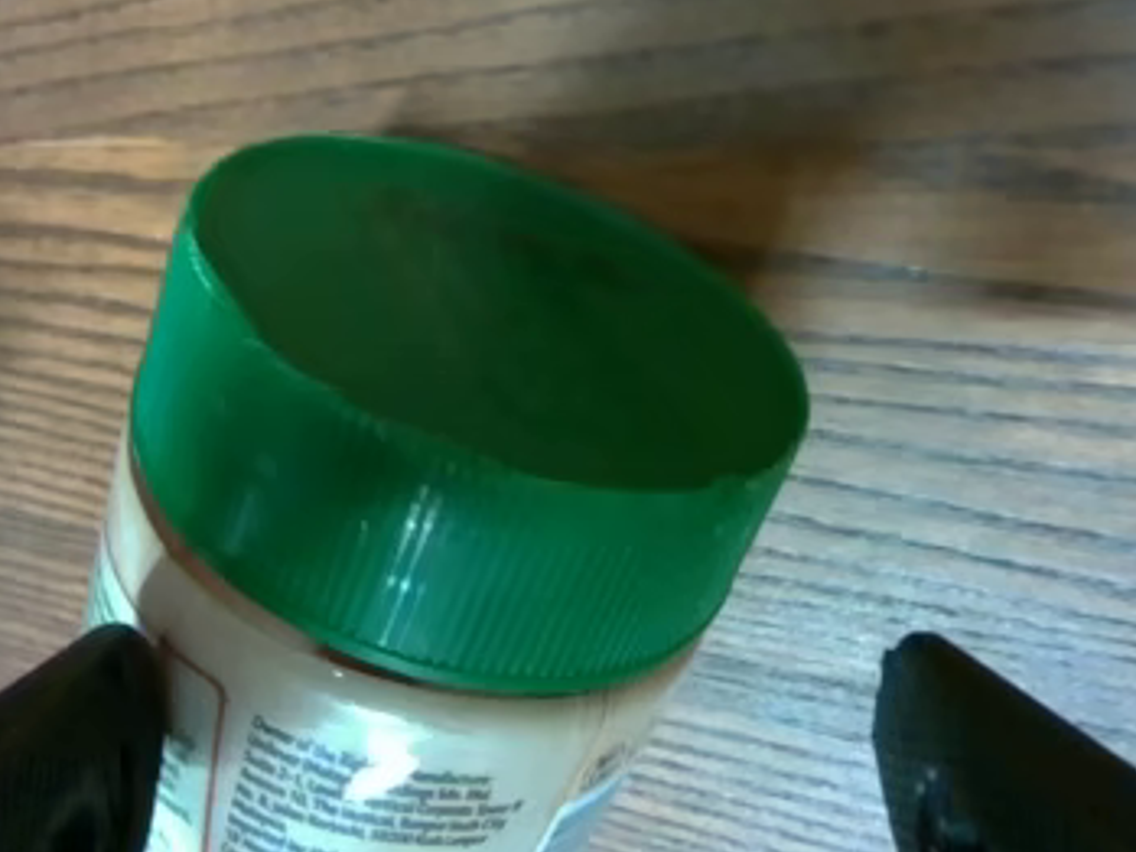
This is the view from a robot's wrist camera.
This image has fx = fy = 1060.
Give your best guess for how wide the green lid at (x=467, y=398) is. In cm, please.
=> 5.7 centimeters.
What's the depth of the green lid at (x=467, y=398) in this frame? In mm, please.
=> 85 millimeters.
